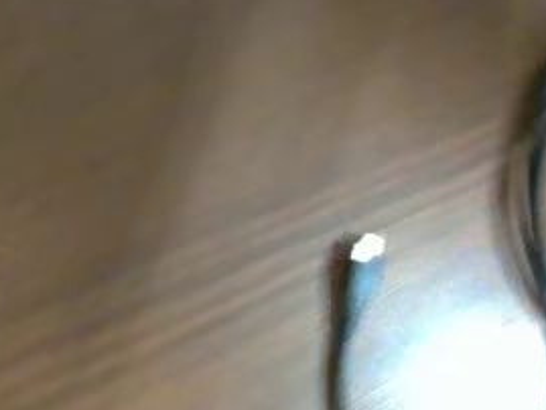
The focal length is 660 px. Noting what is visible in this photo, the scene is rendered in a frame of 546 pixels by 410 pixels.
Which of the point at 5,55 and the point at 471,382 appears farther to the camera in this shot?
the point at 471,382

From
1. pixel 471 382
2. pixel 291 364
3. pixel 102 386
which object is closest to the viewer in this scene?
pixel 102 386

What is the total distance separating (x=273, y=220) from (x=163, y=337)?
0.076 meters

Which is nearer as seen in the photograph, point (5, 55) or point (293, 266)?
point (5, 55)

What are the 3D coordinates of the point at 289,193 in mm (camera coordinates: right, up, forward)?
(7, 5, 320)

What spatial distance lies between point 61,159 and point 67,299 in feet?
0.201

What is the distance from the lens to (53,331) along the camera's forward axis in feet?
0.886

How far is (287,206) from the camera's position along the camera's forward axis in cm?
31.9

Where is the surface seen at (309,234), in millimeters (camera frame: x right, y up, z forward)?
(16, -14, 322)

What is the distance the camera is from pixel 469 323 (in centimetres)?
35.1

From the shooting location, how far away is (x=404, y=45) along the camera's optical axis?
356 millimetres

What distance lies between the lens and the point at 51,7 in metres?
0.287

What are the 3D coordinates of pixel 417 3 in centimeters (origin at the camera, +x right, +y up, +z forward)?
(7.4, 10.6, 36.3)

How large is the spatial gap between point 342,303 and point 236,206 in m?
0.070

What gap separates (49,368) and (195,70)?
151 millimetres

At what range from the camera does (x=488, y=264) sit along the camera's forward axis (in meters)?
0.360

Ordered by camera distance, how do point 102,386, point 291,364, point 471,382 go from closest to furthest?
point 102,386
point 291,364
point 471,382

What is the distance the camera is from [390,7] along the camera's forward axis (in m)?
0.356

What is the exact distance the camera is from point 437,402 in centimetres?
33.8

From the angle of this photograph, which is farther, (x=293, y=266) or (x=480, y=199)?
(x=480, y=199)

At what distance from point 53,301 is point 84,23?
12.5 centimetres

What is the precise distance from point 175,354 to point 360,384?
0.305ft

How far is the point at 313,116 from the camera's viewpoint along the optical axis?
33.1 cm
